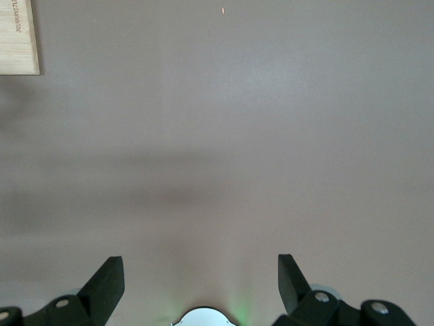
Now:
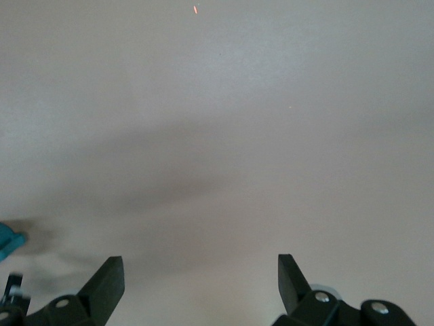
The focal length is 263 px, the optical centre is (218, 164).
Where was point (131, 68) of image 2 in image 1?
[166, 42]
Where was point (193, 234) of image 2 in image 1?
[181, 186]
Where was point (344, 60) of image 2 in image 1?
[328, 73]
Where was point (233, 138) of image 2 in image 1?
[231, 114]
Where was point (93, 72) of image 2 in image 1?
[136, 38]
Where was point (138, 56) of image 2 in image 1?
[173, 34]
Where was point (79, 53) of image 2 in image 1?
[130, 21]
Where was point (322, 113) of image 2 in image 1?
[303, 110]
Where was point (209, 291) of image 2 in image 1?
[183, 240]
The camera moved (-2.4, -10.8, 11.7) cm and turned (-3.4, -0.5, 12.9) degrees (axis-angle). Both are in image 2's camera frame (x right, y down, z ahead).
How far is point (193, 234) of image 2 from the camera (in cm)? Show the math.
Match in image 1: (181, 186)
Lens distortion: small
With the camera's turn undone = (181, 186) rotated by (3.4, 0.5, -12.9) degrees = (188, 178)
Disparity in y = 178 − 234 = -56 px
Pixels from centre = 178 − 164 = 14 px
Depth = (focal length × move down − pixels from centre × move ahead) / disparity = (263 × (-10.8) − 14 × 11.7) / (-56) = (-2840.4 − 163.8) / (-56) = -3004.2 / (-56) = 53.6 cm
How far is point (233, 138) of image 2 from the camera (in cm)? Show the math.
Match in image 1: (231, 114)
Lens distortion: small
With the camera's turn undone = (231, 114) rotated by (3.4, 0.5, -12.9) degrees = (220, 96)
Disparity in y = 96 − 138 = -42 px
Pixels from centre = 96 − 164 = -68 px
Depth = (focal length × move down − pixels from centre × move ahead) / disparity = (263 × (-10.8) − (-68) × 11.7) / (-42) = (-2840.4 − (-795.6)) / (-42) = -2044.8 / (-42) = 48.7 cm
